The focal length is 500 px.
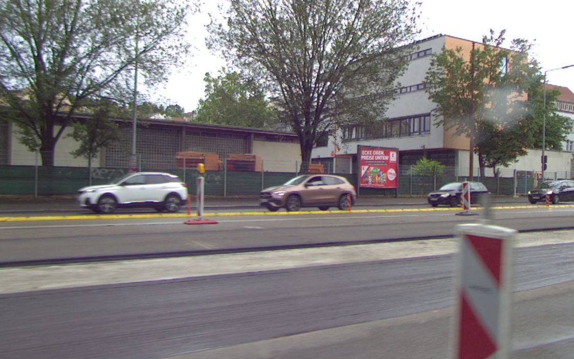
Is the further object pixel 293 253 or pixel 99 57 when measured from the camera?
pixel 99 57

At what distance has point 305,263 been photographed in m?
8.66

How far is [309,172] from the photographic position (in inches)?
1278

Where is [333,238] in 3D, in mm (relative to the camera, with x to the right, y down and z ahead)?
(1010, 1255, 11130)

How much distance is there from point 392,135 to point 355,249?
43.8m

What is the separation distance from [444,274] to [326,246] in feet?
9.90

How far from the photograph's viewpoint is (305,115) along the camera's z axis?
33576 mm

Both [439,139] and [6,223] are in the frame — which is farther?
[439,139]

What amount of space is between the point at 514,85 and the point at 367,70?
1722cm

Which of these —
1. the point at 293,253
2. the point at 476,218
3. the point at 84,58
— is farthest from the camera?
the point at 84,58

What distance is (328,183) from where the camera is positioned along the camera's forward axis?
22.2m

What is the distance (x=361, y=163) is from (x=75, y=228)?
25.4 metres

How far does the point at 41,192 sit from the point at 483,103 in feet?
136

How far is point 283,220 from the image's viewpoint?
14.0 meters

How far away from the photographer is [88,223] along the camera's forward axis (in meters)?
12.6

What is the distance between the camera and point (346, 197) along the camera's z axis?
21.1m

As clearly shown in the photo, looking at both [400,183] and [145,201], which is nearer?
[145,201]

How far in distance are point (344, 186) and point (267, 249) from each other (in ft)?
42.9

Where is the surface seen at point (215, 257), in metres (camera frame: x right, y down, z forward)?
(-1.27, 1.31, 8.82)

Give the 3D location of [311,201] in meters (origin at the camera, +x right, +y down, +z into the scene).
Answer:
(1.05, 0.91, 21.68)

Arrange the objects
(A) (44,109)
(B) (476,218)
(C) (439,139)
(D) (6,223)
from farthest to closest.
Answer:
(C) (439,139) → (A) (44,109) → (B) (476,218) → (D) (6,223)

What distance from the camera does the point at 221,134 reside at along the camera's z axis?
134 feet

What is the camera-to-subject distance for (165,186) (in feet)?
67.6
